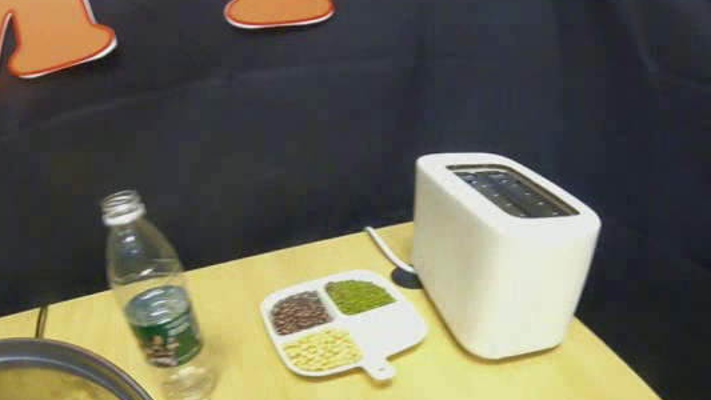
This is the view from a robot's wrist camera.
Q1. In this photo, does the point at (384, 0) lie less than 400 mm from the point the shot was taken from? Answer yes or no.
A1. No.

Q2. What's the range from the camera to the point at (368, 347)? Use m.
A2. It's 0.389 m away.

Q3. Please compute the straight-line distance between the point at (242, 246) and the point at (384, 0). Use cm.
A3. Around 52.3 cm.

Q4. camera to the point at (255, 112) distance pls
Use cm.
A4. The depth is 61.7 cm.

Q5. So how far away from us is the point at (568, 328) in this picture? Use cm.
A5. Roughly 41.7 cm from the viewpoint.

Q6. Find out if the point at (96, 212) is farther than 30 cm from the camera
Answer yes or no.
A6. Yes.

